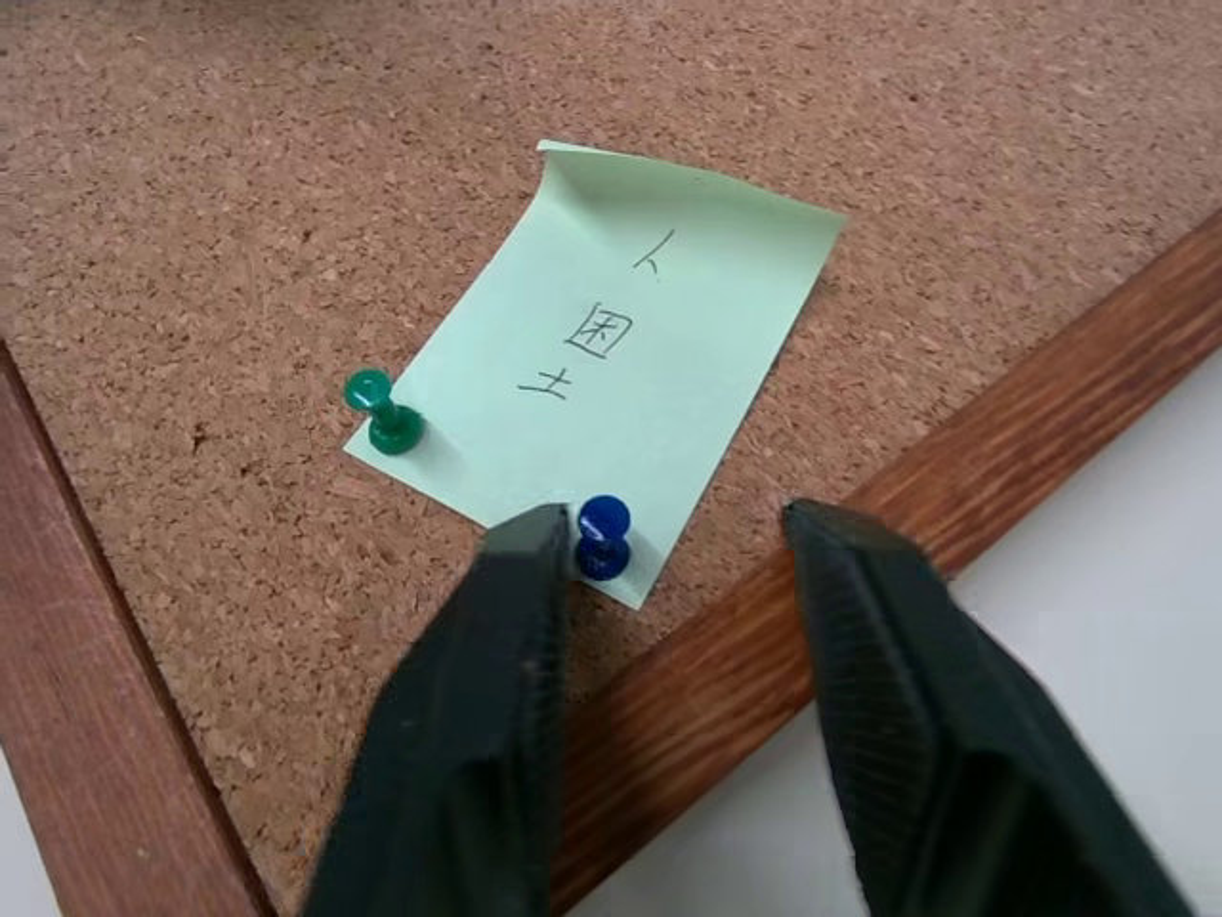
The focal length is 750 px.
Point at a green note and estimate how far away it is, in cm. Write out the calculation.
Pixel: (611, 363)
Edge pixels: (482, 275), (743, 416)
Size in pixels = √((743 − 482)² + (416 − 275)²) = 297 px
Physical size ≈ 5.1 cm
Distance = focal length × physical size ÷ size in pixels = 750 × 5.1 ÷ 297 = 12.9 cm
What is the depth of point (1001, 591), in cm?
11.7
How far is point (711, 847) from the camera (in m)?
0.099
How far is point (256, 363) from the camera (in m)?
0.121
